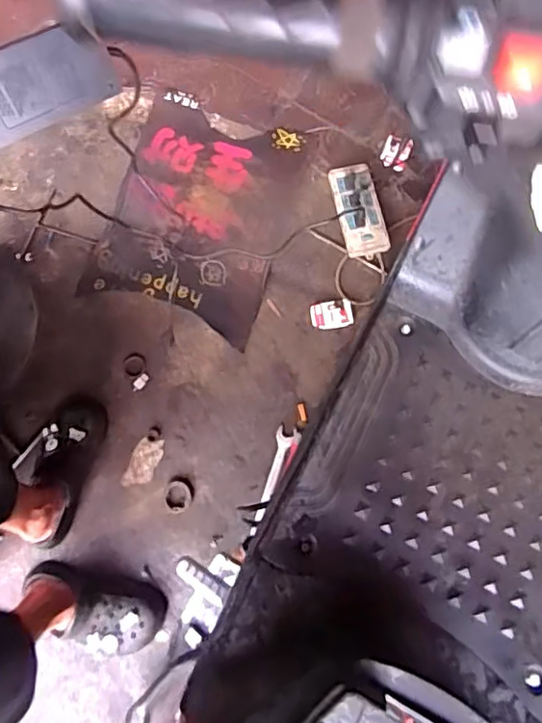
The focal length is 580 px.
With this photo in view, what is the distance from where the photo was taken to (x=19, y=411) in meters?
1.179

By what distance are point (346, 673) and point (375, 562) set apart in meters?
0.184

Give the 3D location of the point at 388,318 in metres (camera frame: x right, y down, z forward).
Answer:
(0.171, -0.070, 0.841)

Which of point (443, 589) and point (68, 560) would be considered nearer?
point (443, 589)

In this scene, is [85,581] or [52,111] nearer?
[52,111]

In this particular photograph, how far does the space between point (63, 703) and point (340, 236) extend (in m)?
0.932

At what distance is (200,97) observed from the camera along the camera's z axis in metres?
1.190

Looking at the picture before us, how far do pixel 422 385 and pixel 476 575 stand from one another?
0.227 meters

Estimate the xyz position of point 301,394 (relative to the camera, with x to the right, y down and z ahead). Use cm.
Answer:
(6.2, 4.9, 118.6)

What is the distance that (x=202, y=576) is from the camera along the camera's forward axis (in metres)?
0.852

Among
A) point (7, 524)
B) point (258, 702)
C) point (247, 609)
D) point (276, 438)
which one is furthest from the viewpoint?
point (276, 438)

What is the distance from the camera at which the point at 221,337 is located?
1201 millimetres

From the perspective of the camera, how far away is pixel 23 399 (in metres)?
1.156

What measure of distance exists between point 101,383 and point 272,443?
1.153 ft

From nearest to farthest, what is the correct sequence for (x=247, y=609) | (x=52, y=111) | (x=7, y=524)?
(x=52, y=111)
(x=247, y=609)
(x=7, y=524)

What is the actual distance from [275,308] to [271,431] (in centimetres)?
23.7

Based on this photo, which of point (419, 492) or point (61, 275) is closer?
point (419, 492)

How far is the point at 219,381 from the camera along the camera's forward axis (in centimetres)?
119.8

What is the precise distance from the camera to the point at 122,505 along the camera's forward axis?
1152 mm

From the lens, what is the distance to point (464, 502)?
78.8cm

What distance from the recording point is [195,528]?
113.7 centimetres

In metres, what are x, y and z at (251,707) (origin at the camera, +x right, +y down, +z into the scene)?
(-0.016, 0.303, 0.628)

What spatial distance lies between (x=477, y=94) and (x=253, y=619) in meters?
0.702
